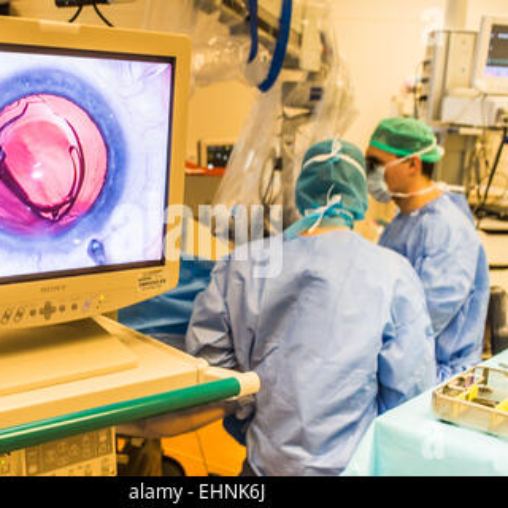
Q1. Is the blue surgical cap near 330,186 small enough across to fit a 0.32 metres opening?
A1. Yes.

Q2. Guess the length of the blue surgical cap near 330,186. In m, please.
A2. 0.25

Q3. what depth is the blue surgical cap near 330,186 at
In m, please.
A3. 2.38

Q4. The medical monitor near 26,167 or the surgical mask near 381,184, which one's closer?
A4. medical monitor

